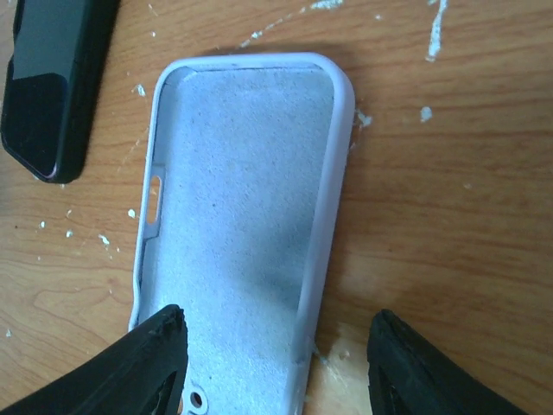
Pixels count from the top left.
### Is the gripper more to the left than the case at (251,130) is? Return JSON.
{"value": false}

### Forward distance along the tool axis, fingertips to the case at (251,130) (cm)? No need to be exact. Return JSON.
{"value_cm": 4}

